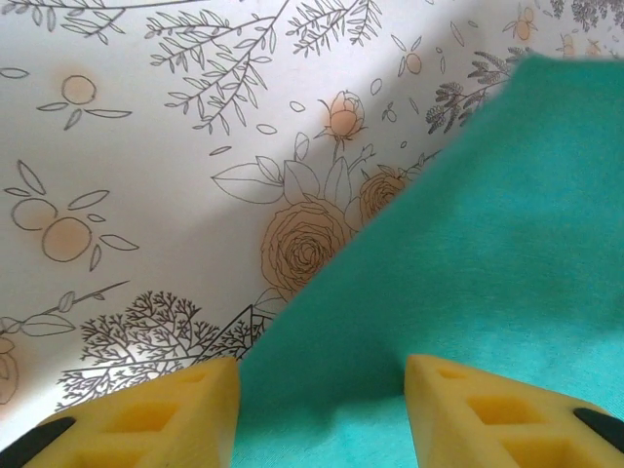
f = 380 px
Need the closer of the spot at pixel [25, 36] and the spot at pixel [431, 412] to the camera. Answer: spot at pixel [431, 412]
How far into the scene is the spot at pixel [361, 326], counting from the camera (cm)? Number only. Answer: 10.5
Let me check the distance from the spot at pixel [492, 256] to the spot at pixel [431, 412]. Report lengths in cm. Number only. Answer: 5.6
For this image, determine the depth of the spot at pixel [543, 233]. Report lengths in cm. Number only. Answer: 11.7
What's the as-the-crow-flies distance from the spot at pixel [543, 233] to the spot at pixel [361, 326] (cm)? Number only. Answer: 6.5
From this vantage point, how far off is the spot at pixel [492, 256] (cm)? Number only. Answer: 11.2
